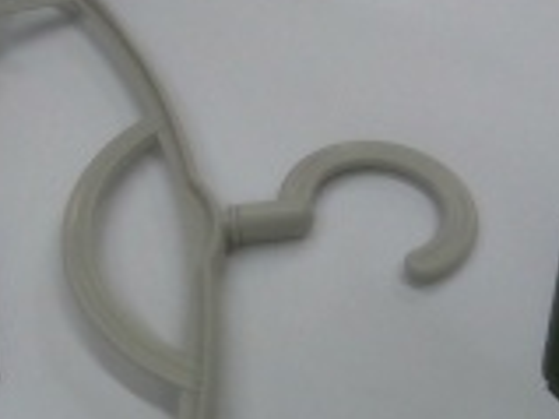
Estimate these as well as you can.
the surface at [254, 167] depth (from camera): 27.8cm
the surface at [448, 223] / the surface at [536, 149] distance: 5.3cm
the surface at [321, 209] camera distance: 26.3cm
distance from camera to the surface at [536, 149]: 28.2cm
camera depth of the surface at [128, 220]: 26.1cm
